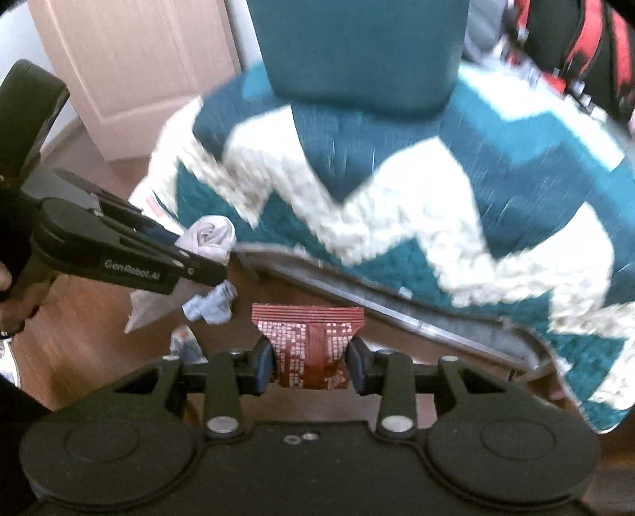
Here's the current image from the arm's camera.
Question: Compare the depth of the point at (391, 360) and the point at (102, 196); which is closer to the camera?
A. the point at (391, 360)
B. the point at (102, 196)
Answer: A. the point at (391, 360)

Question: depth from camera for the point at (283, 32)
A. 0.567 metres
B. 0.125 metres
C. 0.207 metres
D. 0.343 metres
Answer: C. 0.207 metres

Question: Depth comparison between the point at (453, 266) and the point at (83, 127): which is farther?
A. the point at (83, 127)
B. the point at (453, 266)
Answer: A. the point at (83, 127)

